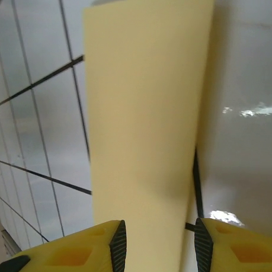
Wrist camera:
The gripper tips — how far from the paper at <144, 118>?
2.3 inches
